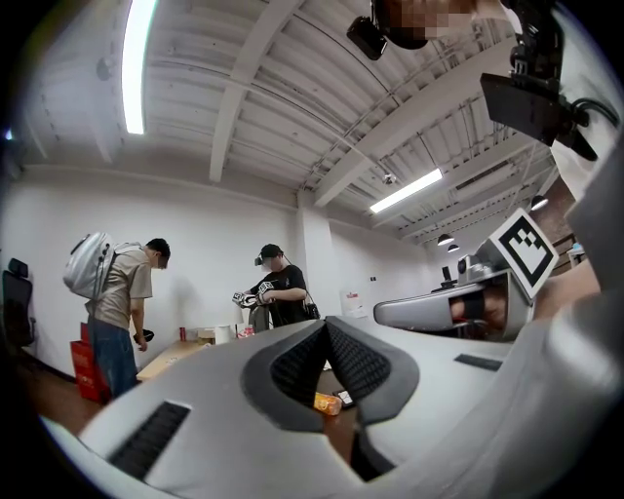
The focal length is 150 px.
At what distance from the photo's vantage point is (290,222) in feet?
7.028

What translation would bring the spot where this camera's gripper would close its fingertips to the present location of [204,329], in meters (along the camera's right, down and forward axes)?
(-1.072, 0.739, 0.961)

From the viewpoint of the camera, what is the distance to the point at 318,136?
1.466m

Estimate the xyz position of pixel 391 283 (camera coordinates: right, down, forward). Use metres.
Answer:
(1.726, 0.869, 3.167)

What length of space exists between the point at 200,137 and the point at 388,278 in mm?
4034

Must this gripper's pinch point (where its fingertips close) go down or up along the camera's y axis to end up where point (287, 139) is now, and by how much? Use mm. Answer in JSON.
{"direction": "up", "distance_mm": 1273}

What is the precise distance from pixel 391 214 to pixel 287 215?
2127mm

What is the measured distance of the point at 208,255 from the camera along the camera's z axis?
53.41 inches

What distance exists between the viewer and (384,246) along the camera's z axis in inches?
135.81

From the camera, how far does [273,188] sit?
202.6 cm

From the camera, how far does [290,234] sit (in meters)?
2.081

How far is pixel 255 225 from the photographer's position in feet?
5.907

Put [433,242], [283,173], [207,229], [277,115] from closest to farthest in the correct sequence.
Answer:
1. [277,115]
2. [207,229]
3. [283,173]
4. [433,242]

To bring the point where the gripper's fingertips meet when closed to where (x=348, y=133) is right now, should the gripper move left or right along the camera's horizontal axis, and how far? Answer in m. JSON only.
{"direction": "right", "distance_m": 0.346}

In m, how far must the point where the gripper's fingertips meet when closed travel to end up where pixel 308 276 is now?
1.743

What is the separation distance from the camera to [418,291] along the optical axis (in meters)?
3.908

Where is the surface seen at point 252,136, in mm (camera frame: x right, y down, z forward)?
(-730, -1221, 1341)

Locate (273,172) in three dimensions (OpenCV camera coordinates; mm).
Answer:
(-617, -1029, 1897)

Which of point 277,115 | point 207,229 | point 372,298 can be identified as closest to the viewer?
point 277,115

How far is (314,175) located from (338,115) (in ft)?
3.012

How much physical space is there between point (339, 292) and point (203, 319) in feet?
5.911

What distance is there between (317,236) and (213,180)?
5.117ft

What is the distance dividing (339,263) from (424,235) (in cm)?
383.0

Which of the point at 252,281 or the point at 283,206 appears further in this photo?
the point at 283,206

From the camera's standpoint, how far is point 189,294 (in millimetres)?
1134

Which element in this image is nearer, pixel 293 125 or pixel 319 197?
pixel 293 125

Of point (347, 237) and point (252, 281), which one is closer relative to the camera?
point (252, 281)
